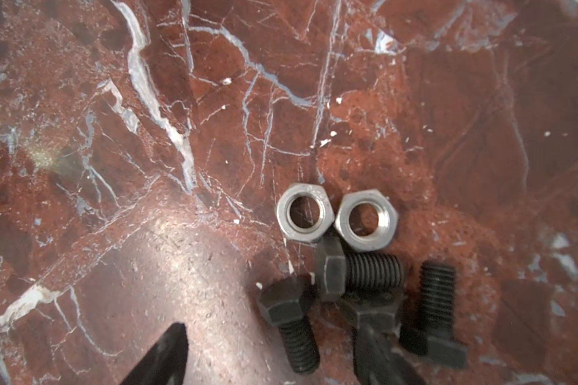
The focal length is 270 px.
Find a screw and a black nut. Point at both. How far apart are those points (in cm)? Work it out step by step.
Screw: at (364, 271), depth ≈ 10.8 cm
Black nut: at (374, 308), depth ≈ 10.0 cm
Gap in the image plane ≈ 1.1 cm
Depth gap = 10.8 − 10.0 = 0.8 cm
Straight-line distance = √(gap in the image plane² + depth gap²) = √(1.1² + 0.8²) = 1.4 cm
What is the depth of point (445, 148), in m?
0.120
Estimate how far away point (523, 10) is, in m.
0.120
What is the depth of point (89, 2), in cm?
16.0
